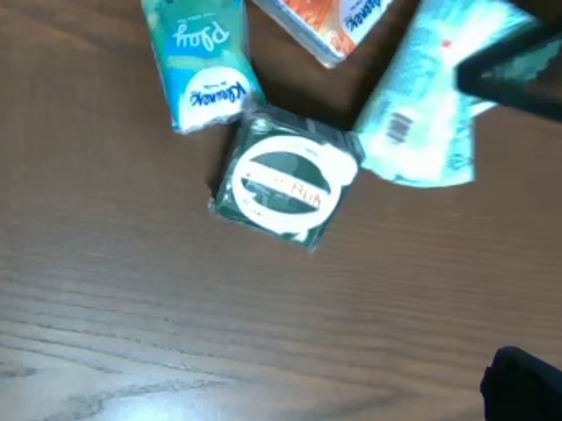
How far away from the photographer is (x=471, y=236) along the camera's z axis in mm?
344

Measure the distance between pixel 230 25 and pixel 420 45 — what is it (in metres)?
0.108

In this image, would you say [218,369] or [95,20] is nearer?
[95,20]

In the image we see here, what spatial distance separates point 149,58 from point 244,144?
0.078 m

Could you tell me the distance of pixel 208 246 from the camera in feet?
1.007

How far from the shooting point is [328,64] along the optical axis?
0.306 m

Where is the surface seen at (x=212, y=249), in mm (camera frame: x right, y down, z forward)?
(-41, 23, 308)

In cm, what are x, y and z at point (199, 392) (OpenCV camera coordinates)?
(-4.8, 10.6, 30.9)

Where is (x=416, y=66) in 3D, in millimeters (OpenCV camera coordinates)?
(74, -79, 299)

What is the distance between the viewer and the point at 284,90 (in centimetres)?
31.3

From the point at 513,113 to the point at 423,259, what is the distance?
10.9cm

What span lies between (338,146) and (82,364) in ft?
0.614

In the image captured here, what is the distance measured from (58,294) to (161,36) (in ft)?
0.499

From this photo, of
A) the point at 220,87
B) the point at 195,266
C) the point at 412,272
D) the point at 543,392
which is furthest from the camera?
the point at 412,272

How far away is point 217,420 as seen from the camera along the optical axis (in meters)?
0.312

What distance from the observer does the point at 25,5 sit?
0.278m

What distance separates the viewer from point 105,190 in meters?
0.292

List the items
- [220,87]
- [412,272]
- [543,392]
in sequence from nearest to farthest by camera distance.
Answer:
1. [543,392]
2. [220,87]
3. [412,272]

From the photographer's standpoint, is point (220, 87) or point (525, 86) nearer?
point (220, 87)

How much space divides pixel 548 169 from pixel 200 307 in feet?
0.770

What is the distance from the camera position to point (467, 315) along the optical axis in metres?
0.346

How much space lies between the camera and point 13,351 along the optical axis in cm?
28.4
